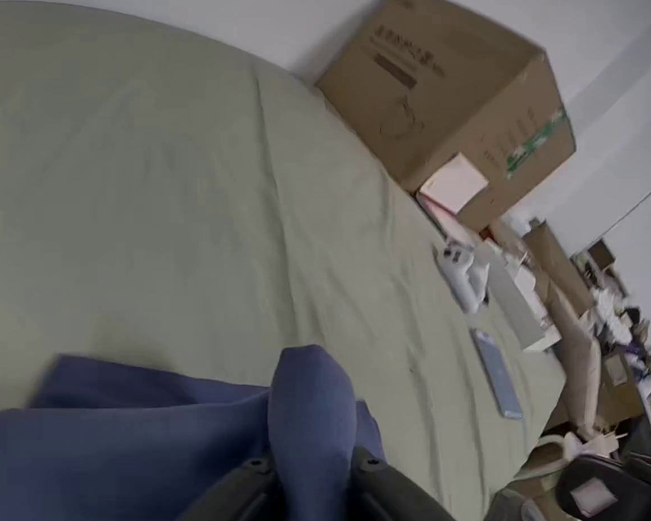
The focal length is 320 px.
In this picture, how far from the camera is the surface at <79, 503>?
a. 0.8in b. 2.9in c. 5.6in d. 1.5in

b.

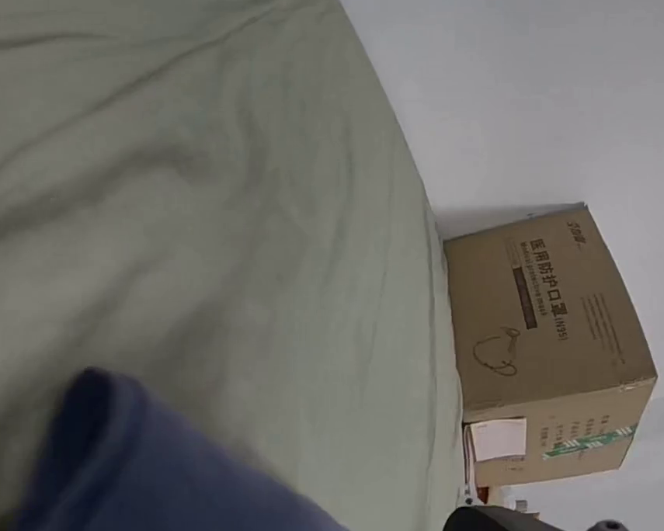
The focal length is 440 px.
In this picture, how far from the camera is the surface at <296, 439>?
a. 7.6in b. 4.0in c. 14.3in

a.

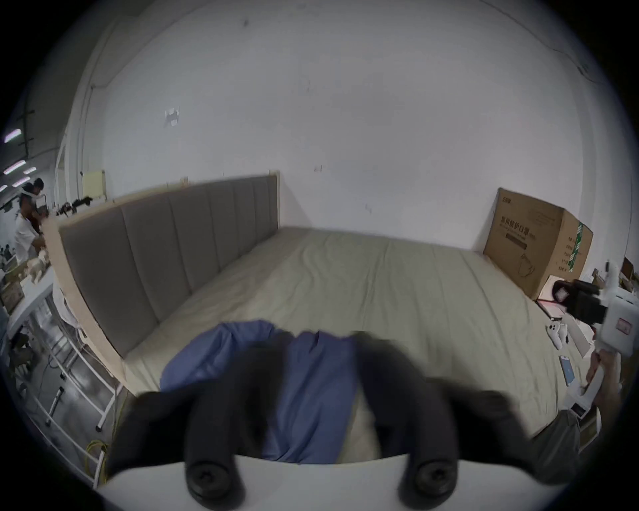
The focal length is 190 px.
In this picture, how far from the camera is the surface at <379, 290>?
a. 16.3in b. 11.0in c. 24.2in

c.

